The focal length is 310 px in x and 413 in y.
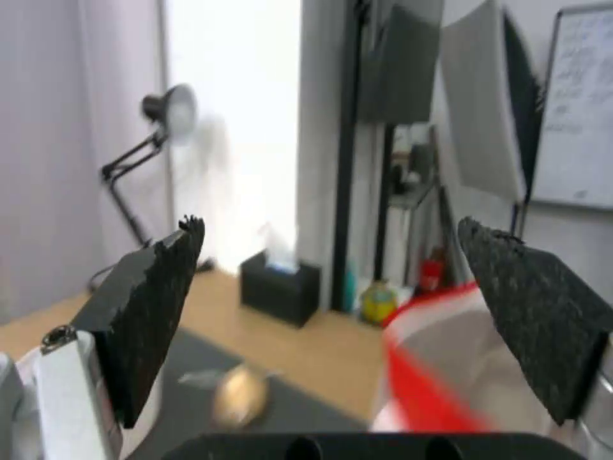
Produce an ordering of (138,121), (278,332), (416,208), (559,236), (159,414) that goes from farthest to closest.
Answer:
(559,236) > (416,208) > (138,121) > (278,332) > (159,414)

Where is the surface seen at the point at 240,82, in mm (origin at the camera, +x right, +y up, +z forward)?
(-198, 331, 914)

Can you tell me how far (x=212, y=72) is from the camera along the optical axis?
962 millimetres

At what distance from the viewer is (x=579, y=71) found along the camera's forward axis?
7.260 ft

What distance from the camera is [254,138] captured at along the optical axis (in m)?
0.925

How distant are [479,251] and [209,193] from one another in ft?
3.377

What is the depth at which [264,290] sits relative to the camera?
845 millimetres

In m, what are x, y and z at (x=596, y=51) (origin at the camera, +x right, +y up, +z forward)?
(2.026, 0.949, 2.154)

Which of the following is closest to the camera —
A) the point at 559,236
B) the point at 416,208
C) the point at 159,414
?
the point at 159,414

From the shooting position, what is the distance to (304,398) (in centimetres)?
62.3

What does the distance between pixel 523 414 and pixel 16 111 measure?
1.386 meters

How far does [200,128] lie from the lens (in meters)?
1.025

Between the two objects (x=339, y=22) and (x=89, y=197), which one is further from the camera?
(x=89, y=197)

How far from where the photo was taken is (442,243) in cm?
295.5

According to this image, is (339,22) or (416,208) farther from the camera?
(416,208)

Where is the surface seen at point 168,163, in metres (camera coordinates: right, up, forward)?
(-0.500, 0.183, 1.110)

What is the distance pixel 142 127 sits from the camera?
3.619 ft

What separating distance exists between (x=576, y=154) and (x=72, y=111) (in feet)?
10.168

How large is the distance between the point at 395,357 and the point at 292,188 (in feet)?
2.161

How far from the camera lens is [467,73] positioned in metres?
1.493

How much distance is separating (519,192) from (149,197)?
65.94 inches

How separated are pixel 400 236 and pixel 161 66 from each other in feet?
4.767

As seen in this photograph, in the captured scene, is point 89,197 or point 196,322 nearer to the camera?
point 196,322
